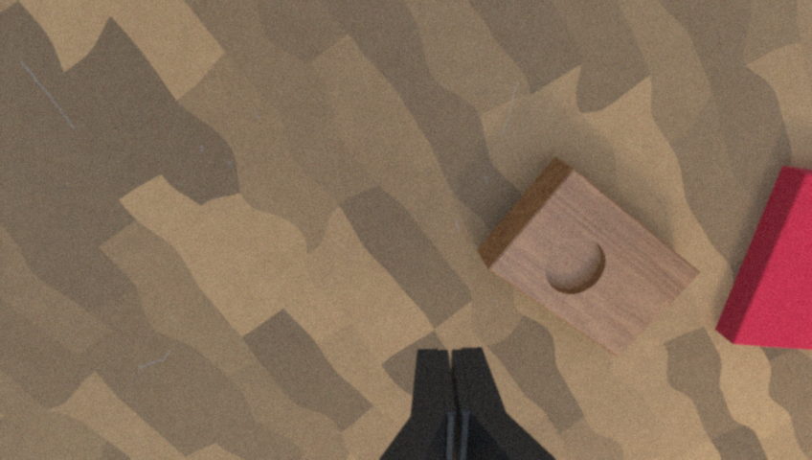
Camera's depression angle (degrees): 67
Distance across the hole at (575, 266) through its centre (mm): 21
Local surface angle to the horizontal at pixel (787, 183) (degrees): 90
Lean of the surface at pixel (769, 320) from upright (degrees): 90
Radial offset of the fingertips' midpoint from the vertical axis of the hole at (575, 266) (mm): 56
